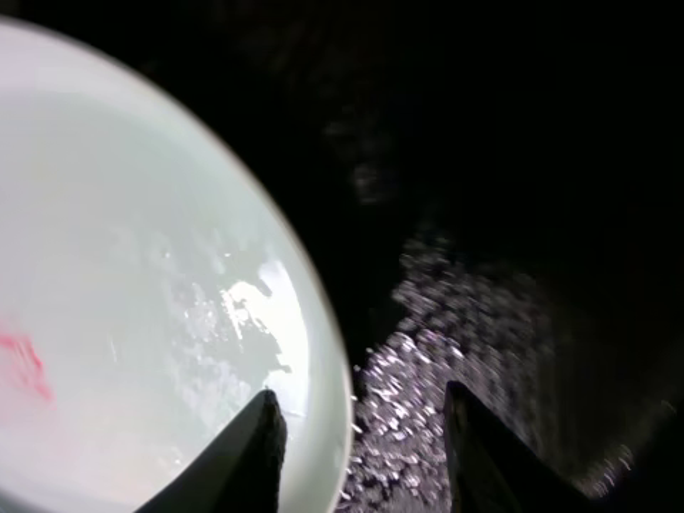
- How far is the surface at (346, 151) from where the picture was taken? (Unit: centimetres) Reply in plain English.
- Roughly 11.3cm from the viewpoint.
- Of the surface at (3, 490) and the surface at (138, 356), which has the smaller depth? Reply in plain English.
- That's the surface at (138, 356).
- depth of the surface at (428, 485)
(Unit: centimetres) Reply in plain English.
- 14.2cm from the camera.
- The surface at (178, 289) and the surface at (428, 485): distance? (Unit: centimetres) Reply in plain English.
- Roughly 9.5cm.
- How far is the surface at (33, 284) from where the picture was taken? (Unit: centimetres) Reply in plain English.
- The camera is 14.0cm from the surface at (33, 284).
- Depth reading at the surface at (384, 469)? (Unit: centimetres) Reply in plain English.
- It's roughly 14.2cm from the lens.
- I want to know how far the surface at (178, 289) is from the camera. (Unit: centimetres) Reply in plain English.
- About 13.1cm.
- How far would I have to move to get from the surface at (138, 356) to the surface at (384, 469) in a straight line? (Unit: centimetres) Reply in plain English.
- My estimate is 8.3cm.
